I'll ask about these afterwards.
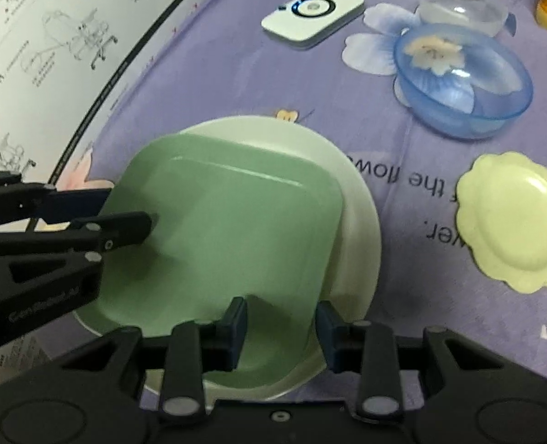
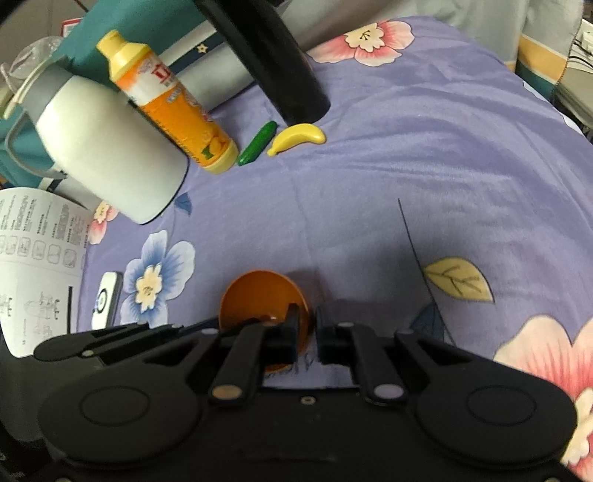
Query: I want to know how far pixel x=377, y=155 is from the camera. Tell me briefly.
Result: 9.7 inches from the camera.
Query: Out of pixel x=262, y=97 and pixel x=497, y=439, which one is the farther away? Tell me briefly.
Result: Pixel x=262, y=97 is further away.
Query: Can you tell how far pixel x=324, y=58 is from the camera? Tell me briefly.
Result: The camera is 14.1 inches from pixel x=324, y=58.
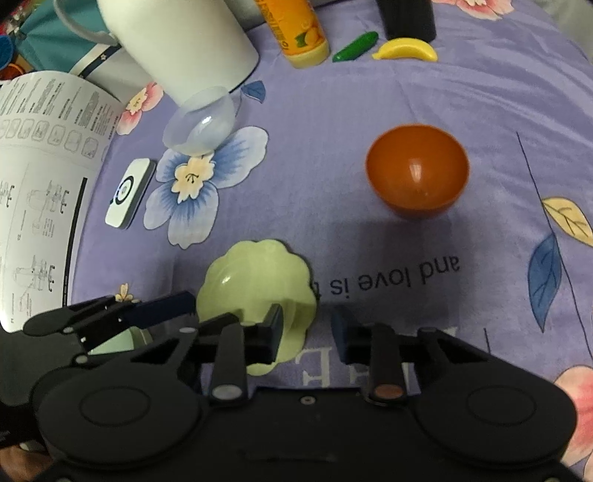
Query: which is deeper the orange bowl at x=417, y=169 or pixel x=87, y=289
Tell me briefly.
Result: I think pixel x=87, y=289.
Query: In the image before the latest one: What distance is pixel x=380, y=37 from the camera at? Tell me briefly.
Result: 12.9 inches or so.
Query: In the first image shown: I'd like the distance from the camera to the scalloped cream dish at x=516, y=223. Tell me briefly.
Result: Maybe 7.0 inches.
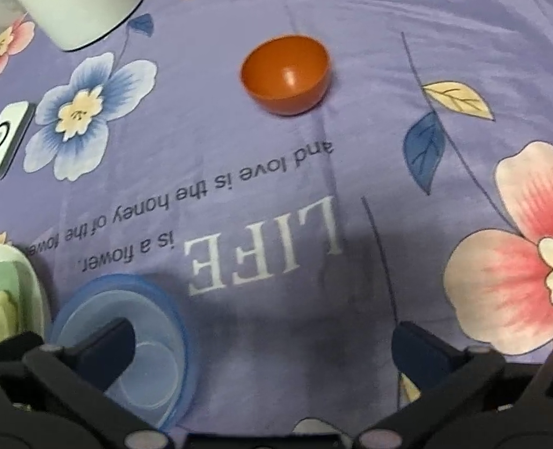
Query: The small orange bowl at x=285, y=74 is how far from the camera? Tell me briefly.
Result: 11.4 inches, roughly.
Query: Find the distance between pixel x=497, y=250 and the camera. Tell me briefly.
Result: Close to 8.2 inches.
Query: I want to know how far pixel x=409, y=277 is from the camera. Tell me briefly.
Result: 8.6 inches.
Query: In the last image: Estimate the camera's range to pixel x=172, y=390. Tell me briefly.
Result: The camera is 8.9 inches from pixel x=172, y=390.
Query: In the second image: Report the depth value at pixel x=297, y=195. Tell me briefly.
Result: Looks like 10.6 inches.
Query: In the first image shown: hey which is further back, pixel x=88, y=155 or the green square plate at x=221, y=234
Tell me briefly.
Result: Pixel x=88, y=155 is further.
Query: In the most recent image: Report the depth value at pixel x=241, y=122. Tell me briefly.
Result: Depth: 11.7 inches.
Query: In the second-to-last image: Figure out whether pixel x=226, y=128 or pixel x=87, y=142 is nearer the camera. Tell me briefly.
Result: The nearer one is pixel x=226, y=128.
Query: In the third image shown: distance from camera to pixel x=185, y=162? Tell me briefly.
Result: I'd say 11.6 inches.
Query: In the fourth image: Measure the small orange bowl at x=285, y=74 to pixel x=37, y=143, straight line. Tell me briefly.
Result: They're about 11.0 inches apart.
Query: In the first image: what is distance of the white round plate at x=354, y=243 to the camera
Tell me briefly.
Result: 7.2 inches from the camera.
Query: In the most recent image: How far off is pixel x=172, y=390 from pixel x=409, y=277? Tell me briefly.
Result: I'd say 6.2 inches.
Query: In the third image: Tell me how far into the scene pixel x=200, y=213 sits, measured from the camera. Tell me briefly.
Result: The camera is 9.9 inches from pixel x=200, y=213.
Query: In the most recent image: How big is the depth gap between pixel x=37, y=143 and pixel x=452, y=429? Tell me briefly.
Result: About 12.4 inches.
